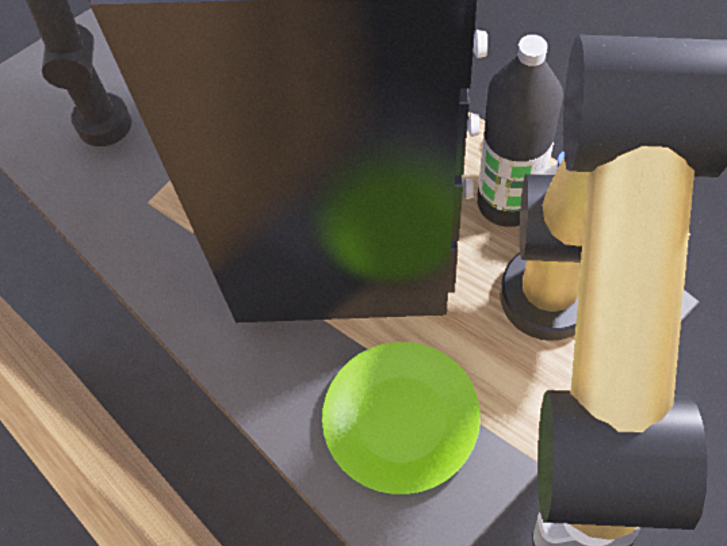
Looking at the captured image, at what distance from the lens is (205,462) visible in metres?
1.902

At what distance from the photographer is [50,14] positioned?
1065 mm

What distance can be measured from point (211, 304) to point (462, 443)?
37.7 centimetres

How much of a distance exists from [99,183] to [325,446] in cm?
51.1

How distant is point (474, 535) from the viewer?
3.226 ft

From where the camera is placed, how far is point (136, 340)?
205.0cm

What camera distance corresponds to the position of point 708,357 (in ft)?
6.357

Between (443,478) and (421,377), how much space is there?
0.439 feet

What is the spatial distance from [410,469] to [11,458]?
4.082 feet

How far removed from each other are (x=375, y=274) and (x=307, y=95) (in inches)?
12.97

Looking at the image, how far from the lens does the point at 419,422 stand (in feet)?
3.433

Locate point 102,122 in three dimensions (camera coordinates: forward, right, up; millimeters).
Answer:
(1252, -371, 215)

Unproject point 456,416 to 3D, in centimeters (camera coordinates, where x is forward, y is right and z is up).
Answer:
(104.0, 11.4, -17.5)

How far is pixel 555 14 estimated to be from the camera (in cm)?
245.9

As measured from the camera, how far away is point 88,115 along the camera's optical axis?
4.050 feet

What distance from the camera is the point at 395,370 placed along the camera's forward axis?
1.076 meters

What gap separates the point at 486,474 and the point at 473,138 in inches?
19.45

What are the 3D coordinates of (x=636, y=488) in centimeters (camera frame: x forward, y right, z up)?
(57.5, 18.7, -14.7)
